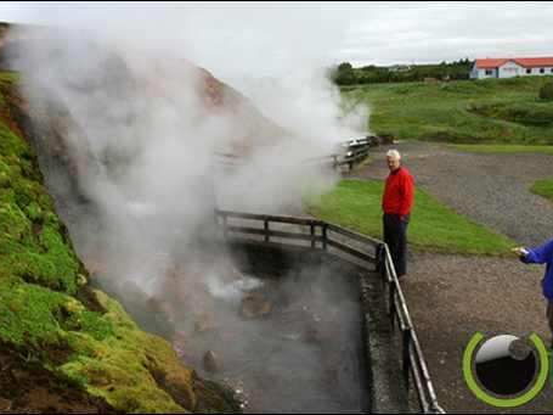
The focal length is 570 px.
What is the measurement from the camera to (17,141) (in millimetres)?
10239

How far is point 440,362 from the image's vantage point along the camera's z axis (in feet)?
24.5

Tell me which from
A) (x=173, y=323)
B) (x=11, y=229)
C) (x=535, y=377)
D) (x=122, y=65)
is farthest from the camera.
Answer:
(x=122, y=65)

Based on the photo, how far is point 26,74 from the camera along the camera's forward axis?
40.7 ft

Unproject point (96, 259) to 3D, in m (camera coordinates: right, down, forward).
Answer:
(-3.31, 0.96, 10.72)

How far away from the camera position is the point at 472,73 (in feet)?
157

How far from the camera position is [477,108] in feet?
83.2

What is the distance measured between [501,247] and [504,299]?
11.5 ft

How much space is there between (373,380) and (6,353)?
4.14 m

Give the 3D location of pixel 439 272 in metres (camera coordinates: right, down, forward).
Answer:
(3.26, 1.29, 11.28)

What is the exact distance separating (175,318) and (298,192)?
9759 mm

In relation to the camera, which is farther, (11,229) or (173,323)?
(173,323)

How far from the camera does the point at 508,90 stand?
17718 millimetres

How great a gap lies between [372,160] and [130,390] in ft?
80.2

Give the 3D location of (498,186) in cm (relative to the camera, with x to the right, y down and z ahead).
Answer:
(816, -76, 2054)

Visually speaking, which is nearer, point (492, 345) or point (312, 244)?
point (492, 345)

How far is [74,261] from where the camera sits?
8796 mm

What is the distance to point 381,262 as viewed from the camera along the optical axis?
33.8 ft

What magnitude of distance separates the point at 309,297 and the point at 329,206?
256 inches

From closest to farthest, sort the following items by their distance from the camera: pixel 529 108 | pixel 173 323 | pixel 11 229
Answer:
1. pixel 11 229
2. pixel 173 323
3. pixel 529 108

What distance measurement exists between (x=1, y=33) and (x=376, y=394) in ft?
38.5

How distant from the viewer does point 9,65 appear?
1265 cm

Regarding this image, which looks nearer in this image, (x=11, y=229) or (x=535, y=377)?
(x=535, y=377)
